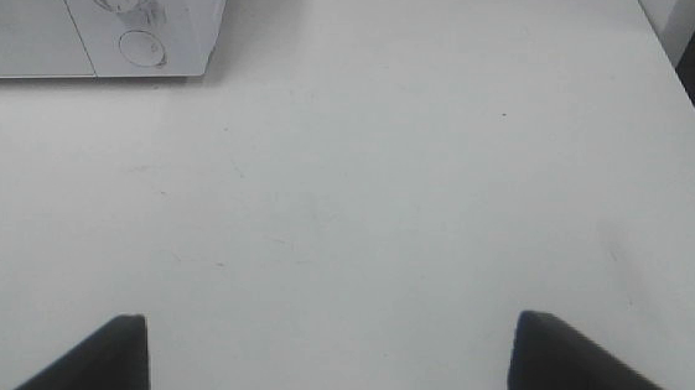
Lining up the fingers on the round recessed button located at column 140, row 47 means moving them 5.6 in left and 0.3 in up.
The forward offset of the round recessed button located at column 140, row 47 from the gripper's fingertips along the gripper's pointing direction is 16.3 in.
